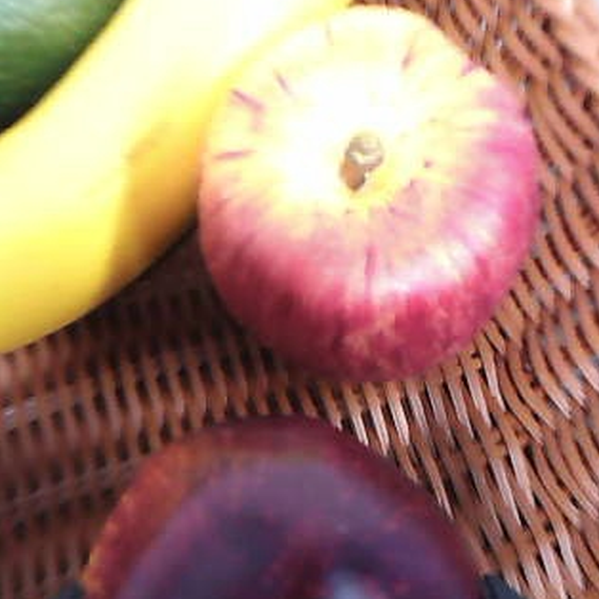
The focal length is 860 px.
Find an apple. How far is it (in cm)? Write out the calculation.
Location: (369, 210)
Edges: (266, 344), (461, 52)
Size in pixels = √((461 - 266)² + (344 - 52)²) = 351 px
True size ≈ 6.5 cm
Depth = focal length · true size / size in pixels = 860 · 6.5 / 351 = 15.9 cm
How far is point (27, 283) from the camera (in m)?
0.171
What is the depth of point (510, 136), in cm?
15.8
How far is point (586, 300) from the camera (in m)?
0.188
